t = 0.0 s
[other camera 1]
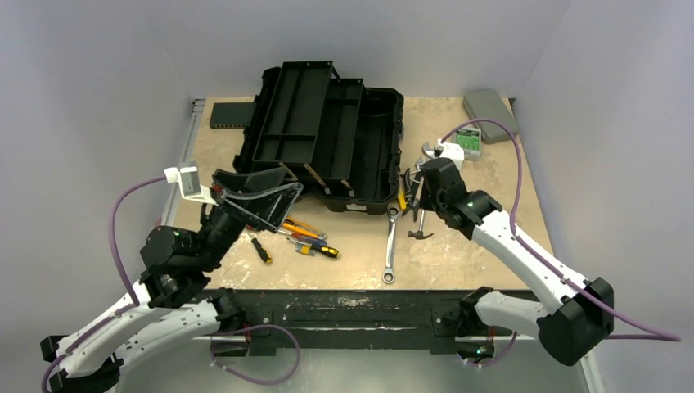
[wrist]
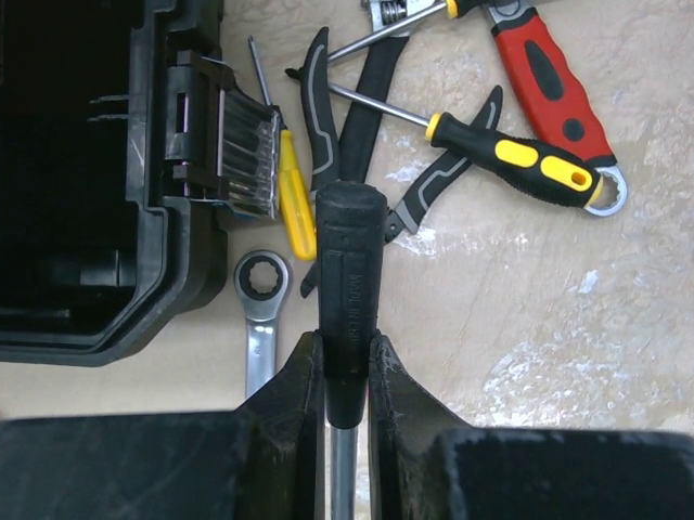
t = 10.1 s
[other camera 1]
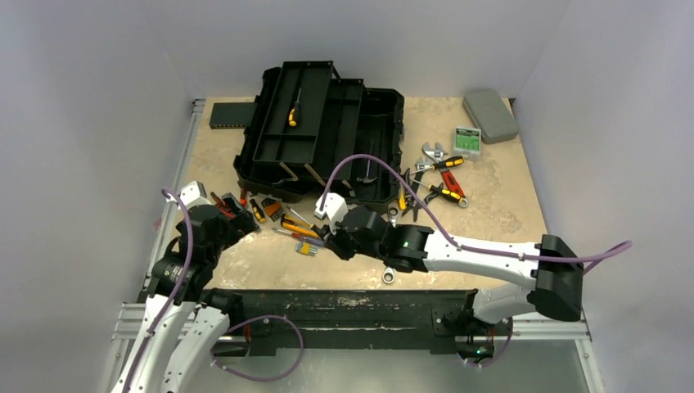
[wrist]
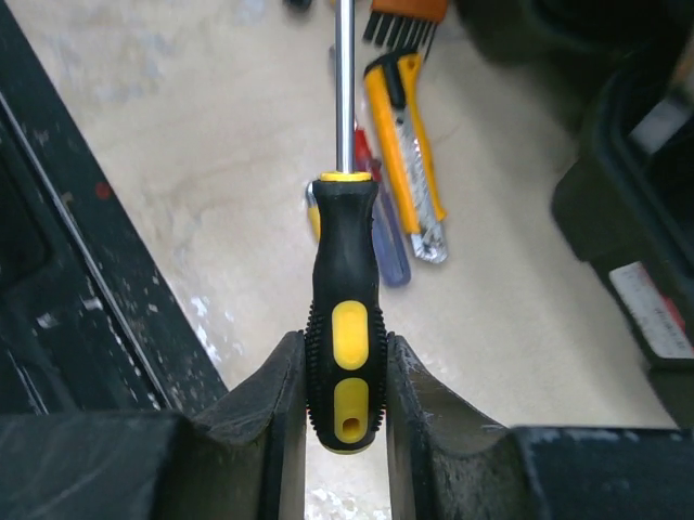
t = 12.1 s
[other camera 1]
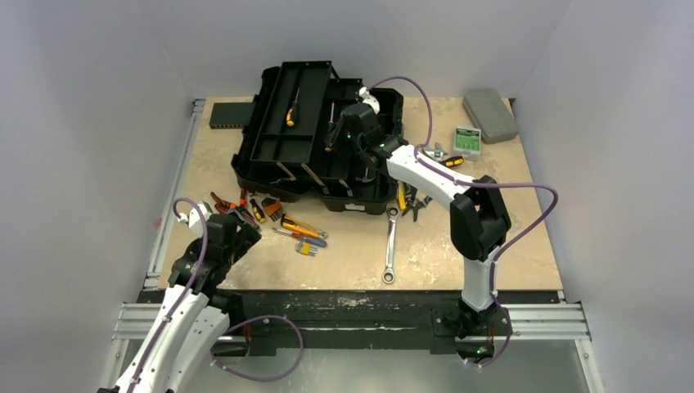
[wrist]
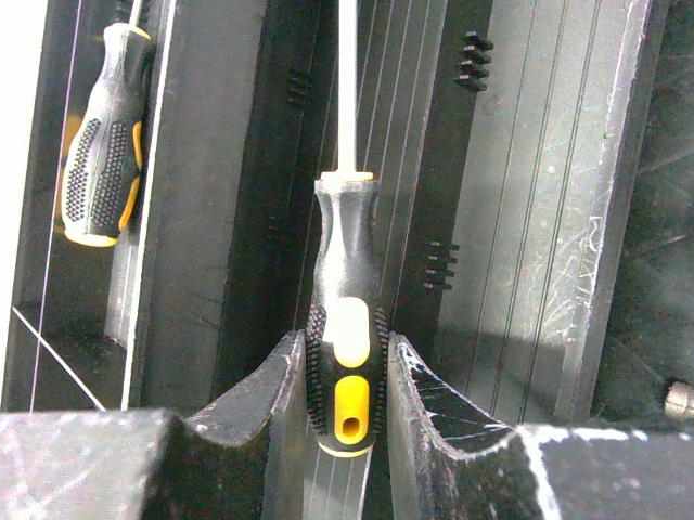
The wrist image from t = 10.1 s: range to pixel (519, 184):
307 millimeters
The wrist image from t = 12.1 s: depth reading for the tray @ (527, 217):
141 millimeters
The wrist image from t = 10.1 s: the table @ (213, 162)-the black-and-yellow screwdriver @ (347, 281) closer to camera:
the black-and-yellow screwdriver
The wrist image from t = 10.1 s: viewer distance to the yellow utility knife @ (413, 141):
298 millimeters
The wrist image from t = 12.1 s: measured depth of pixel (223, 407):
86 millimeters
